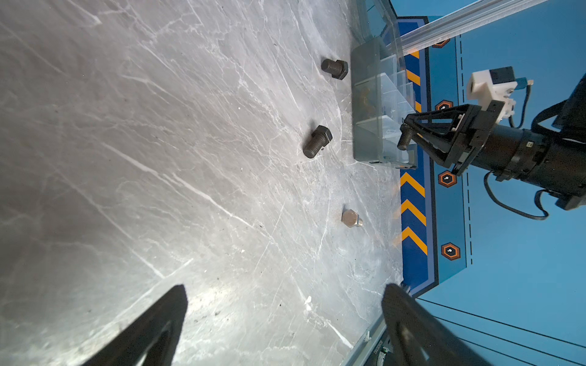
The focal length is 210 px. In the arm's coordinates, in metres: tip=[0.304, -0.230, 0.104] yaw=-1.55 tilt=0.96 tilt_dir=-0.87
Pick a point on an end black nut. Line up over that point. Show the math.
End black nut: at (320, 140)
Where the gripper would land: (192, 259)
Gap right in the picture: about 0.146 m
Gap up in the picture: about 0.109 m
Picture right, in the arm's axes = (cos(yaw), sin(yaw)) = (cos(-1.55), sin(-1.55)) = (0.021, -1.000)
Picture up, in the arm's axes = (-sin(yaw), cos(yaw)) = (1.000, 0.021)
Move = gap right * picture right + gap up * picture up = 0.146 * (0.021, -1.000) + 0.109 * (1.000, 0.021) = (0.112, -0.144) m
Target = tip + move = (0.304, -0.230) + (0.112, -0.144) = (0.416, -0.374) m
Distance to move = sqrt(0.112^2 + (-0.144)^2) = 0.182 m
Already lined up (within 0.02 m)? 0.182 >= 0.02, so no
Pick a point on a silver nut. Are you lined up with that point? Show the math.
Silver nut: at (351, 219)
Where the gripper would land: (192, 259)
Gap right in the picture: about 0.244 m
Gap up in the picture: about 0.010 m
Picture right, in the arm's axes = (cos(yaw), sin(yaw)) = (cos(-1.55), sin(-1.55)) = (0.021, -1.000)
Picture up, in the arm's axes = (-sin(yaw), cos(yaw)) = (1.000, 0.021)
Move = gap right * picture right + gap up * picture up = 0.244 * (0.021, -1.000) + 0.010 * (1.000, 0.021) = (0.015, -0.244) m
Target = tip + move = (0.304, -0.230) + (0.015, -0.244) = (0.319, -0.474) m
Distance to move = sqrt(0.015^2 + (-0.244)^2) = 0.244 m
Lined up (within 0.02 m)? 0.244 >= 0.02, so no
